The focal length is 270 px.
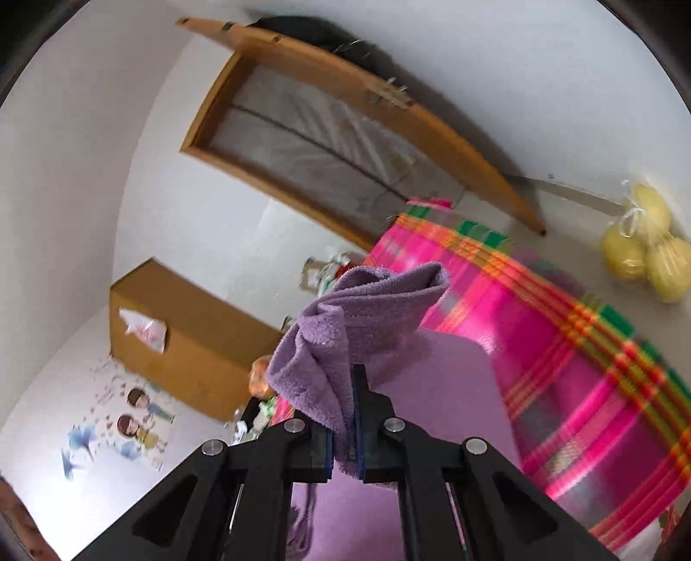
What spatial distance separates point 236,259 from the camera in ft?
6.178

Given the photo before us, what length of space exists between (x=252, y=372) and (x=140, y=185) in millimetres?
1789

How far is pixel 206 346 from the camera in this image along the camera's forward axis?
159.1 centimetres

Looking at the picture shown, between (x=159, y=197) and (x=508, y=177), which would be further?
(x=159, y=197)

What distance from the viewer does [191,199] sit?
164.0cm

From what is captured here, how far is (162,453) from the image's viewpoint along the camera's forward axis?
143.8 cm

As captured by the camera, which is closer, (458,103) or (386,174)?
(458,103)

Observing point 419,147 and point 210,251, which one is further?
point 210,251

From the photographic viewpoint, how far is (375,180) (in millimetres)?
1837

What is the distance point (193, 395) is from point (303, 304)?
120.2cm

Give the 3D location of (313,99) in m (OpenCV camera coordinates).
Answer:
(-0.213, -1.502, 1.522)

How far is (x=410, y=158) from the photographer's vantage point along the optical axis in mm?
1737

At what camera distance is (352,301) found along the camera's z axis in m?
0.105

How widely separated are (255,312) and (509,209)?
76.53 inches

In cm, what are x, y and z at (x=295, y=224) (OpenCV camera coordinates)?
(-32.7, -53.9, 175.2)

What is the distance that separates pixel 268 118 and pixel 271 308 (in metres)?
1.522

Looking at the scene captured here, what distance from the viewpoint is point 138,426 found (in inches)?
57.81

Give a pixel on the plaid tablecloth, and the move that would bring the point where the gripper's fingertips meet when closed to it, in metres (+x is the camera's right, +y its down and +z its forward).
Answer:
(562, 345), offset (0.162, -0.004, 0.015)
